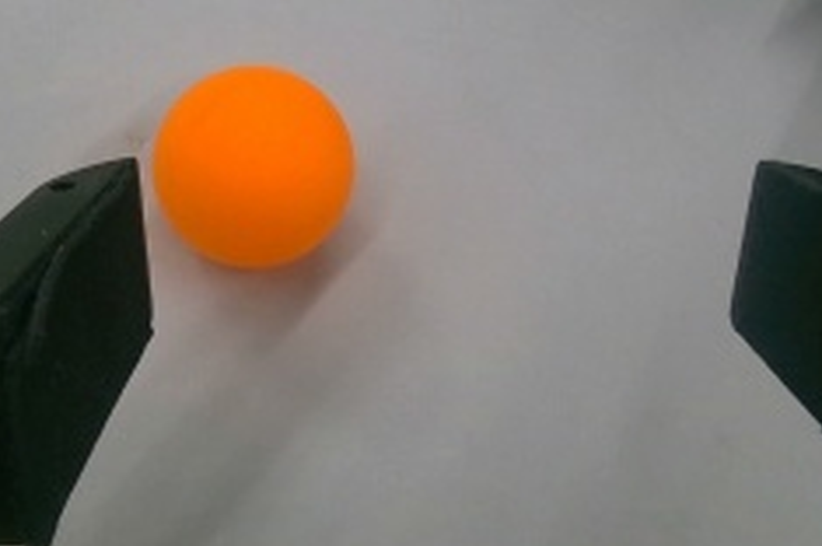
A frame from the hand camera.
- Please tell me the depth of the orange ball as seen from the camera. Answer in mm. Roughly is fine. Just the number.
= 140
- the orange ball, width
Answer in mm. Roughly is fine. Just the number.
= 37
